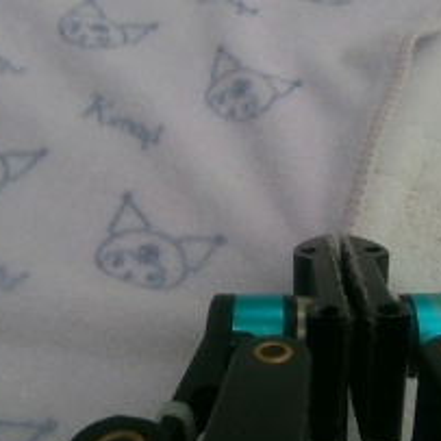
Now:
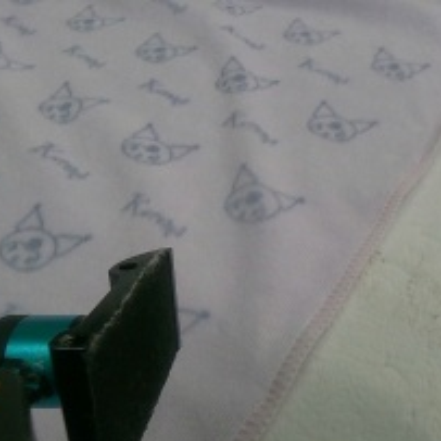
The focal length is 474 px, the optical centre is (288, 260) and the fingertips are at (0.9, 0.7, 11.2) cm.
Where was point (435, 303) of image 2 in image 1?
[440, 223]
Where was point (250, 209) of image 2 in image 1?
[240, 104]
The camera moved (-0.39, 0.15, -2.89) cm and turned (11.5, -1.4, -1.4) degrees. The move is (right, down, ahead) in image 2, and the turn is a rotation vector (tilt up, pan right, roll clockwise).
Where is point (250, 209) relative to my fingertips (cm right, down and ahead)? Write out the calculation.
Same point in image 1: (240, 104)
Lens distortion: small
Without the rotation = (240, 104) rotated by (-11.5, 1.4, 1.4) degrees = (256, 203)
Parallax in x = 256 − 250 = 6 px, too small to triangulate
Estimated depth ≈ 17.7 cm
Right of the camera = (x − centre x) × depth / focal length = (250 − 288) × 17.7 / 474 = -1.4 cm
Down from the camera = (y − centre y) × depth / focal length = (209 − 260) × 17.7 / 474 = -1.9 cm
From the fingertips = (right, down, depth) − fingertips = (-1.4, -1.9, 17.7) − (0.9, 0.7, 11.2) = (-2.3, -2.6, 6.5) cm
Between the fingers? no
